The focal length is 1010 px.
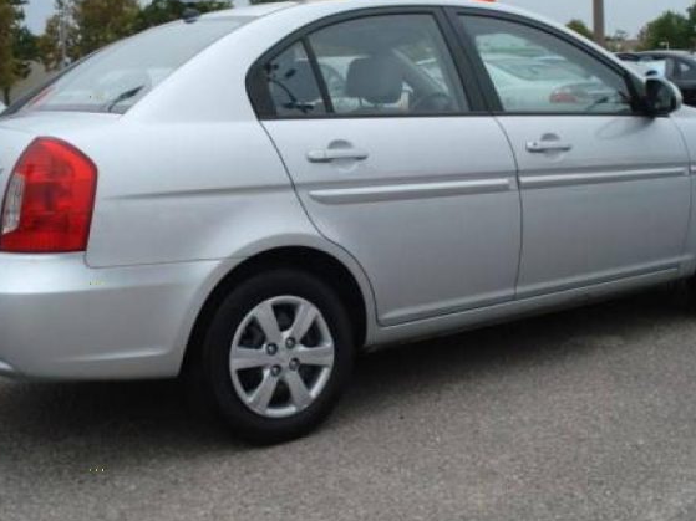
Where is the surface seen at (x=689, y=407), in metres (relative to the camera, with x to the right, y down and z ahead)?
(1.31, 0.56, 3.89)

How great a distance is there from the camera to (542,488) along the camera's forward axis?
3217 mm

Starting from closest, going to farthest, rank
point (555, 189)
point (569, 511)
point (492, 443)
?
point (569, 511)
point (492, 443)
point (555, 189)

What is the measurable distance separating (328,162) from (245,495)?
121cm

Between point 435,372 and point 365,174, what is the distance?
1.16 m

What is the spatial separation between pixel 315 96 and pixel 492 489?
1.55 meters

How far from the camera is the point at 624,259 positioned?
15.0 ft

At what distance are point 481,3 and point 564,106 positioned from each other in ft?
1.95

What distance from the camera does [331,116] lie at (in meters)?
3.73

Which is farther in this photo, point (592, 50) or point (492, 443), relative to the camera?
point (592, 50)

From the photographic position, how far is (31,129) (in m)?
3.39

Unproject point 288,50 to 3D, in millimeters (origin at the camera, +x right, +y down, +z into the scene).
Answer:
(-225, -791, 3749)

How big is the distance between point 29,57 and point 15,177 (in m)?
61.6

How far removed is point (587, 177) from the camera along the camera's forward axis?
14.3 feet

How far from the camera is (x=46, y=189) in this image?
10.4 feet

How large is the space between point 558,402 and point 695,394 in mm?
552

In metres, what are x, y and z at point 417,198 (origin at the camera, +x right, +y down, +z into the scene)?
(0.27, -0.24, 3.84)

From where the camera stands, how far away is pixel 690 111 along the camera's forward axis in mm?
5080

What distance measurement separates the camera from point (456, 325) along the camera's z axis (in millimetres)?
4092

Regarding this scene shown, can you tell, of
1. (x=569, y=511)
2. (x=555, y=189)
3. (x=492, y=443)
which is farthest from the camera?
(x=555, y=189)

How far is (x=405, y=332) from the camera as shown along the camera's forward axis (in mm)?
3943

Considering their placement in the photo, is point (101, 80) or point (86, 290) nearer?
point (86, 290)

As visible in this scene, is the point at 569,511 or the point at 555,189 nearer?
the point at 569,511
